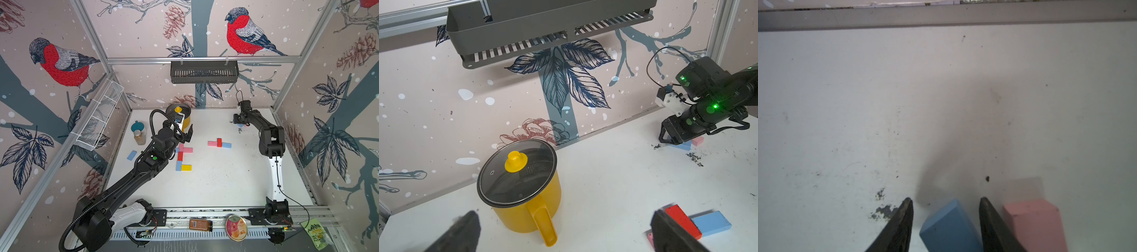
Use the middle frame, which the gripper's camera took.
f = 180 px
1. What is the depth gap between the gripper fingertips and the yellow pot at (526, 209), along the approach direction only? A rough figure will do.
Around 155 millimetres to go.
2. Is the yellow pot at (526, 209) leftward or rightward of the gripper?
Confirmed: left.
